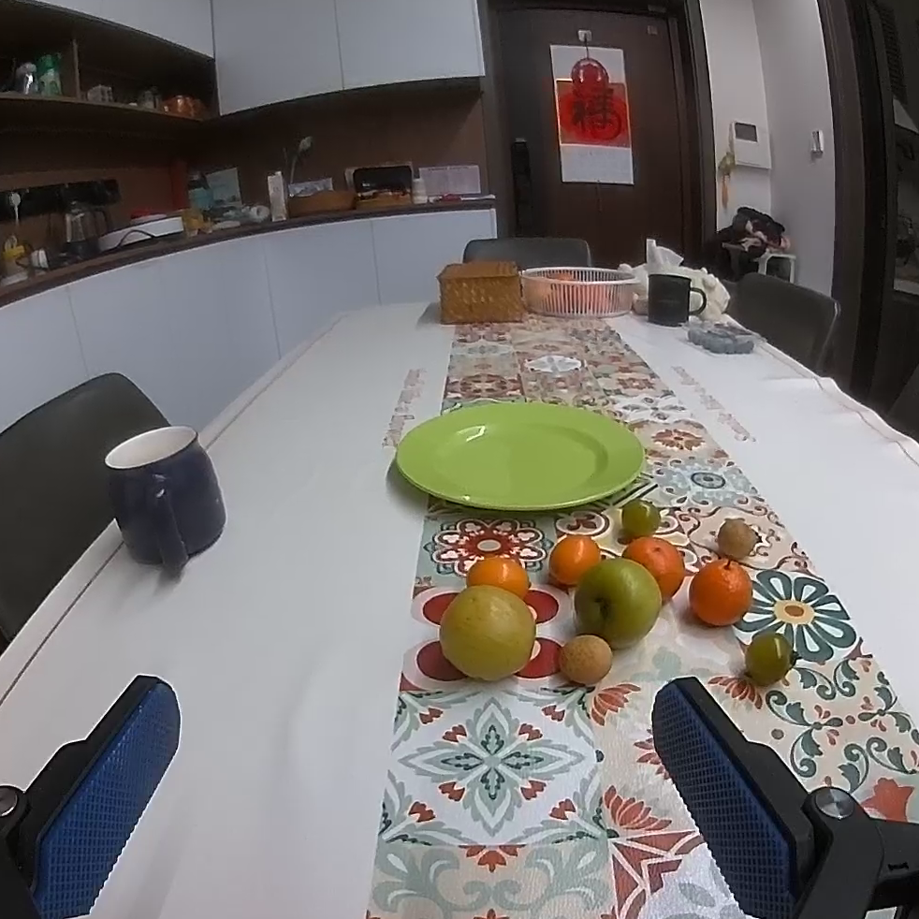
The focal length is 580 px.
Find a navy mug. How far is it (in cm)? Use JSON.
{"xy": [165, 488], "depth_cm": 38.9}
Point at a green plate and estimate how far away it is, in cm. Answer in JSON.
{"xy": [497, 454], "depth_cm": 53.1}
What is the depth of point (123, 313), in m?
1.20
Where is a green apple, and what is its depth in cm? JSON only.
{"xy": [617, 602], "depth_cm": 28.9}
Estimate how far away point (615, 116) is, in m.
1.99
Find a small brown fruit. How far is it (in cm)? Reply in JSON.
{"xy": [586, 661], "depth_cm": 28.0}
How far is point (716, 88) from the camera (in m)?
1.69
